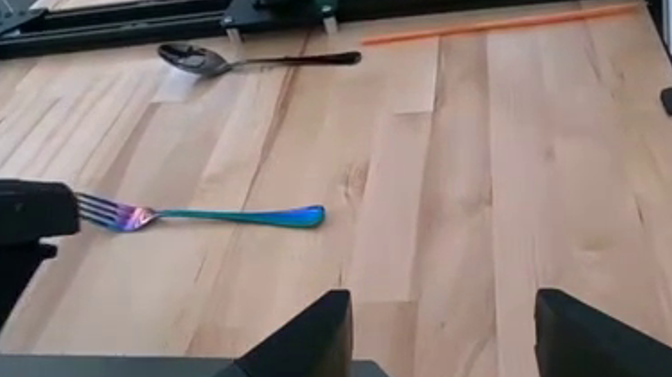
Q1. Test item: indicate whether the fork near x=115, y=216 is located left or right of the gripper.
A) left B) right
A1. A

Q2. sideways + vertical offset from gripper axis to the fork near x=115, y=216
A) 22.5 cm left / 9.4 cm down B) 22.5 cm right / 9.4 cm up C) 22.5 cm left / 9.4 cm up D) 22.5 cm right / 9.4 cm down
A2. A

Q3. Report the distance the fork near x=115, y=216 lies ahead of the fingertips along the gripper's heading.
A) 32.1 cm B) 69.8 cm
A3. A

